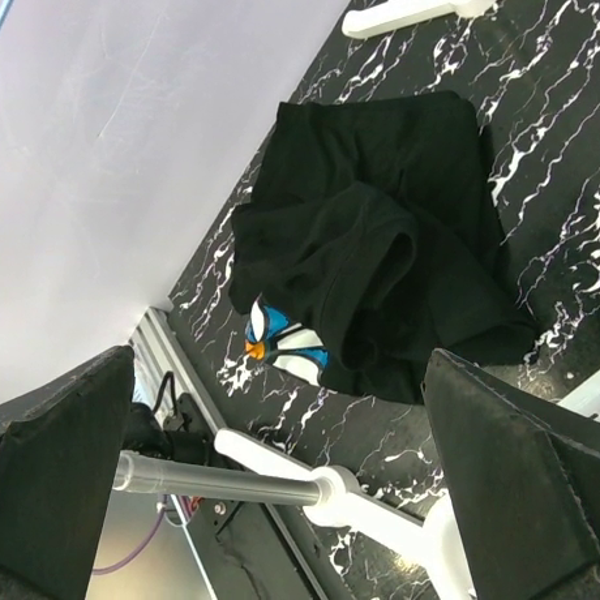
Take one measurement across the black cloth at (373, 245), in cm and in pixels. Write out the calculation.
Real size ~ 31.0 cm
Endpoints: (229, 286), (494, 212)
Size in pixels = sqrt((494 - 229)**2 + (286 - 212)**2) = 275 px
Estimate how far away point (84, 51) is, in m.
0.649
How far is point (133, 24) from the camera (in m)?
0.657
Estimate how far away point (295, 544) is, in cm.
56.1
